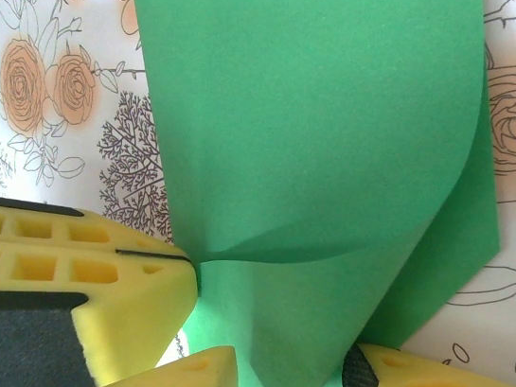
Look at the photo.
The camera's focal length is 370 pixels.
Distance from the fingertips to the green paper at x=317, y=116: 6.1 cm.
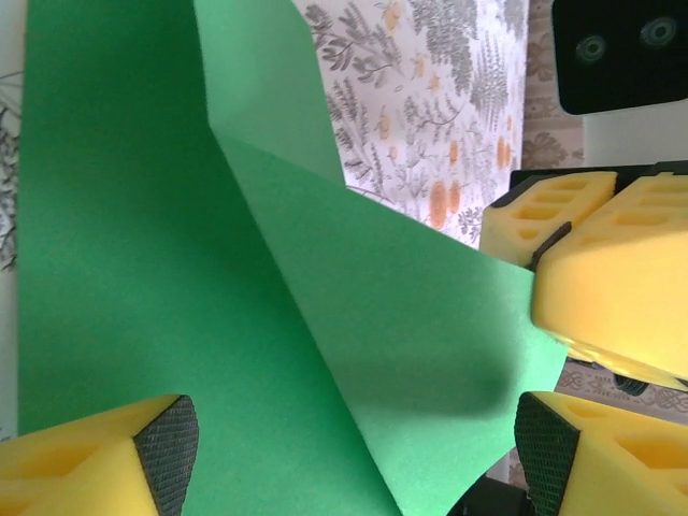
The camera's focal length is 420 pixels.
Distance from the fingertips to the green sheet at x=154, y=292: 6.8 cm.
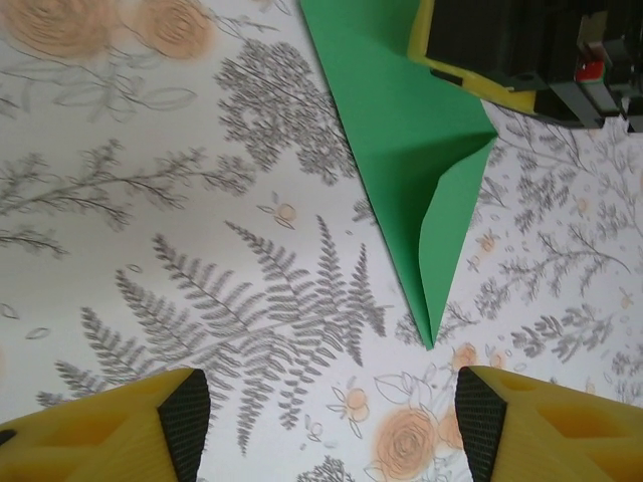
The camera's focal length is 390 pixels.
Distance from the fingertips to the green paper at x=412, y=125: 15.9 cm.
